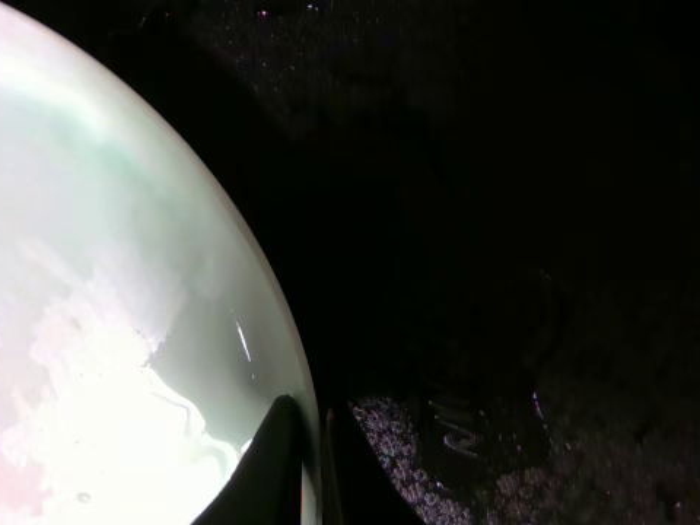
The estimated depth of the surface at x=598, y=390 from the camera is 10.6 centimeters.
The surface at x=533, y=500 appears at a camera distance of 11.0 centimeters.
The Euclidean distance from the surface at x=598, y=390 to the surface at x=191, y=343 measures 8.8 centimeters.
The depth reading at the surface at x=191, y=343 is 10.2 centimeters.
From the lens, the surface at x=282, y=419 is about 8.2 centimeters away.
